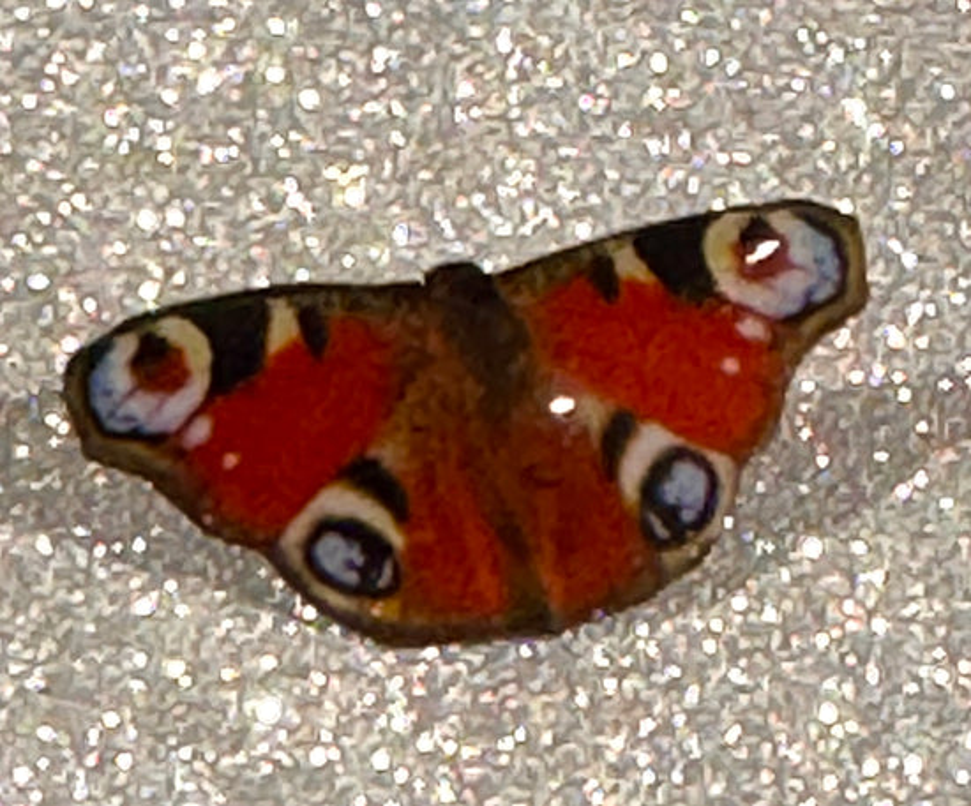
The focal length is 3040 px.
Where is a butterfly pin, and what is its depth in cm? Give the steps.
Location: (482, 420)
Edge pixels: (94, 455), (857, 307)
Span in pixels = sqrt((857 - 94)**2 + (455 - 307)**2) = 777 px
Physical span ~ 2.8 cm
Distance = focal length * physical span / span in pixels = 3040 * 2.8 / 777 = 11.0 cm
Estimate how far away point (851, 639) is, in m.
0.121
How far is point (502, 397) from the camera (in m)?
0.113
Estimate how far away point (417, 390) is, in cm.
11.3
